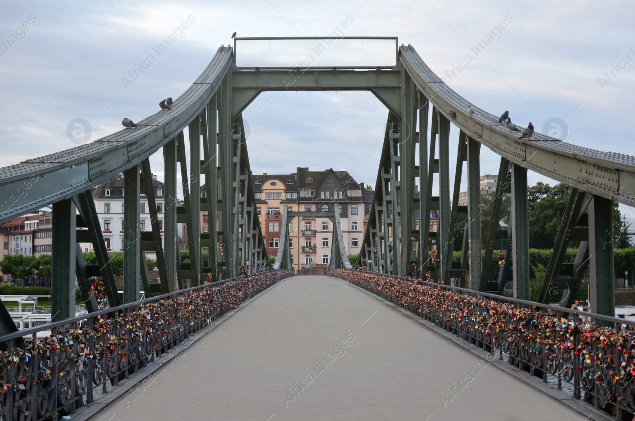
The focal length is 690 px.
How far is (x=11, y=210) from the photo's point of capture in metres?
5.38

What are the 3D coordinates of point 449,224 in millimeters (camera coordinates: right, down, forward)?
(2610, 278, 13641)

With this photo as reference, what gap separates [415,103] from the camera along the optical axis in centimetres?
1944

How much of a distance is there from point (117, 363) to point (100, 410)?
1.25 meters

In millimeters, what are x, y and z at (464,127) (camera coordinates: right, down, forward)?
(2509, -1419, 11805)

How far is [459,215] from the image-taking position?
13.4 metres

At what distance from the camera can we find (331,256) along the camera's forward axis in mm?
68438

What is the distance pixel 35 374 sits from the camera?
534 centimetres

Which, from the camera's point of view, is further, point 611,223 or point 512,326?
point 512,326

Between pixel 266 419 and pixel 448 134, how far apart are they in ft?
34.0

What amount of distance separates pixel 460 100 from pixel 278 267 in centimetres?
3783

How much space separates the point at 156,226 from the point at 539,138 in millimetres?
5627

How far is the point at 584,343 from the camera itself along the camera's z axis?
20.9 feet

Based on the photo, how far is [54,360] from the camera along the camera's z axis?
575 cm

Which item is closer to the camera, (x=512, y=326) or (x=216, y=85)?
(x=512, y=326)

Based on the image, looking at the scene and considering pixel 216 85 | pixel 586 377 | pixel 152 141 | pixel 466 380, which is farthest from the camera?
pixel 216 85

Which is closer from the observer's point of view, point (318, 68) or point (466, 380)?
point (466, 380)

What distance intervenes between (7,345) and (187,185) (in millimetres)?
9219

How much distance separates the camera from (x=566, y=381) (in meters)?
6.95

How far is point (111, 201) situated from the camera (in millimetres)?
79812

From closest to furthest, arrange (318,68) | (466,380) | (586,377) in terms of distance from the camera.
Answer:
(586,377), (466,380), (318,68)

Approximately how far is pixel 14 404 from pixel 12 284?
246ft

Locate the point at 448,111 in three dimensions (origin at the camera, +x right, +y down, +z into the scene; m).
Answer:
(2.53, -1.93, 13.41)
